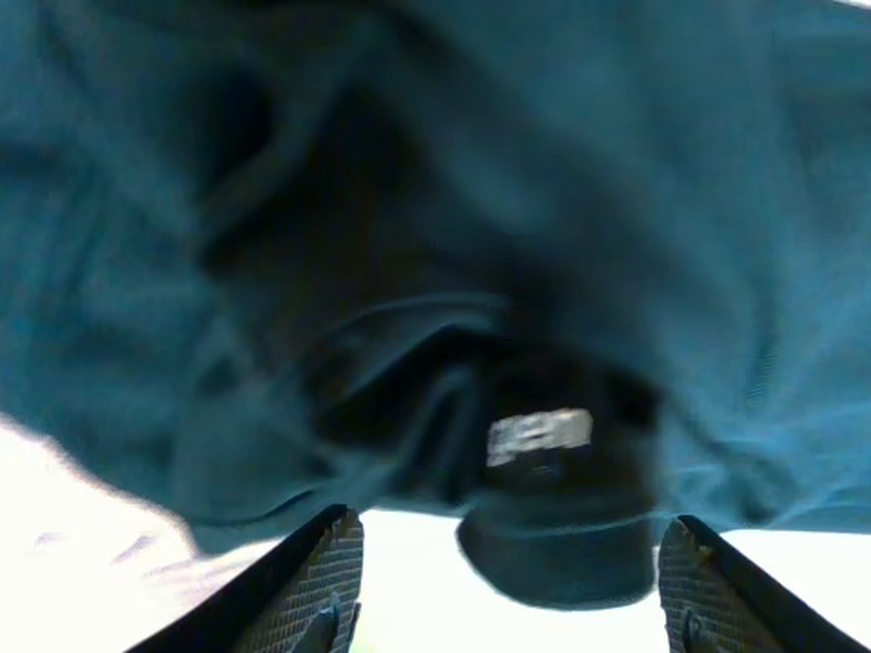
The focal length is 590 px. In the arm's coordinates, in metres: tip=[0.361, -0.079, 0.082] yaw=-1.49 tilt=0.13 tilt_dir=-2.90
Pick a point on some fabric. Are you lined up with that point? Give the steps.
Fabric: pixel (289, 200)
Spot straight below the gripper: (508, 307)
Error right in the picture: about -0.052 m
Error up in the picture: about 0.029 m
Picture right, in the arm's axes = (cos(yaw), sin(yaw)) = (cos(-1.49), sin(-1.49)) = (0.081, -0.997)
Picture up, in the arm's axes = (-sin(yaw), cos(yaw)) = (0.997, 0.081)
Move = error right * picture right + error up * picture up = -0.052 * (0.081, -0.997) + 0.029 * (0.997, 0.081) = (0.025, 0.054) m
Target = tip + move = (0.361, -0.079) + (0.025, 0.054) = (0.386, -0.025) m
Length of the move = sqrt(0.025^2 + 0.054^2) = 0.060 m
Lined up (within 0.02 m)? 0.060 >= 0.02, so no
